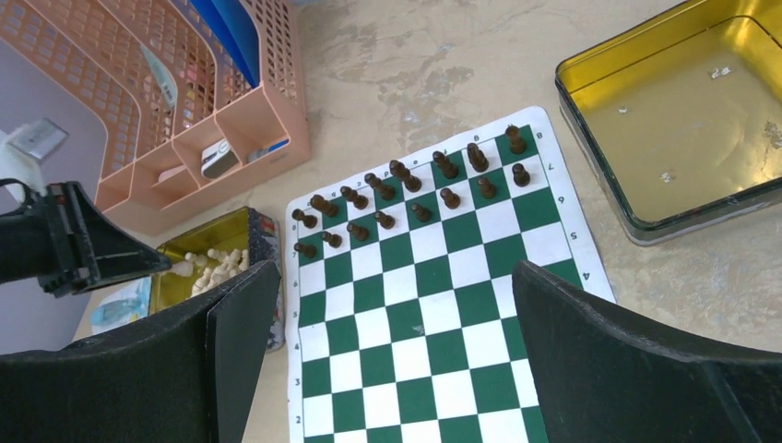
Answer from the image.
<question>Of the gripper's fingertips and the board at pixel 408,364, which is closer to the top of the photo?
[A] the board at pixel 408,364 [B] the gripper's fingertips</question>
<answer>B</answer>
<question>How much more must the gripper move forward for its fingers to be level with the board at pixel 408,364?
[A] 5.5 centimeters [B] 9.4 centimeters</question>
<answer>A</answer>
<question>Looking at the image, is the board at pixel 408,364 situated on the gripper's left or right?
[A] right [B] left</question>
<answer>A</answer>
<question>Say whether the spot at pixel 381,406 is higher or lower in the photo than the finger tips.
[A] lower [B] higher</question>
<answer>A</answer>
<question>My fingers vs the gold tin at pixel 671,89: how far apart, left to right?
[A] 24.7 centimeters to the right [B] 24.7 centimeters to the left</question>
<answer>A</answer>
